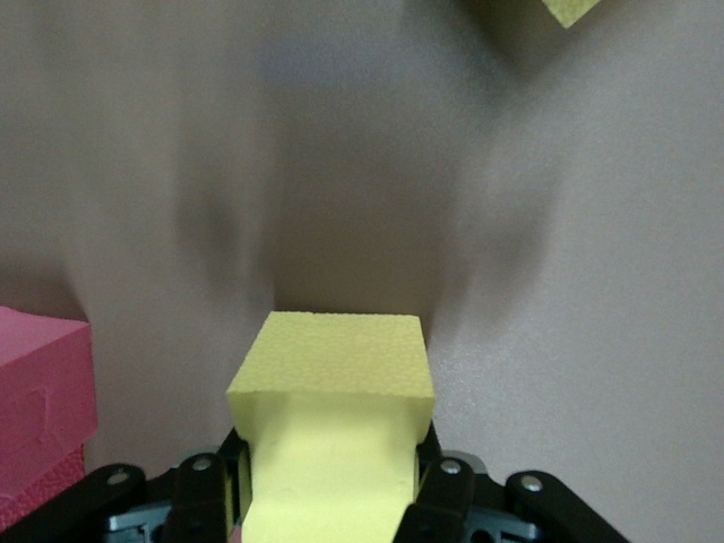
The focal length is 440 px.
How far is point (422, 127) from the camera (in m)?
0.16
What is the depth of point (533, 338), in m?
0.17
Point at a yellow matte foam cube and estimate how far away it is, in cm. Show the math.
Position in the image: (330, 395)
Endpoints: (236, 427), (427, 427)
Apparent size = 427 - 236 = 191 px
Physical size ≈ 5.5 cm
Distance from the camera = focal length · physical size / apparent size = 440 · 5.5 / 191 = 12.7 cm
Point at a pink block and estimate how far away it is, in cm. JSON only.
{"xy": [46, 364], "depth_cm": 18.2}
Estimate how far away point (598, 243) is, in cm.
16.0
